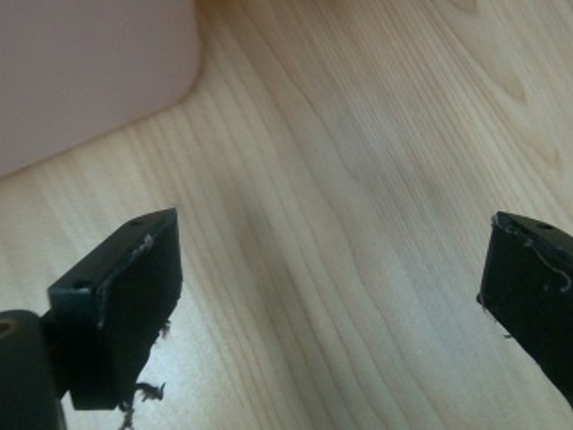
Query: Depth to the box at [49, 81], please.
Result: 0.155 m from the camera.
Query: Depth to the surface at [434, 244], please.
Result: 0.173 m from the camera.
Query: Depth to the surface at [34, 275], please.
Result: 0.151 m from the camera.
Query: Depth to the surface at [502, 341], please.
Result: 0.172 m from the camera.
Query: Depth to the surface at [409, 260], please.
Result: 0.171 m from the camera.
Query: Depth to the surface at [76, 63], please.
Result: 0.157 m from the camera.
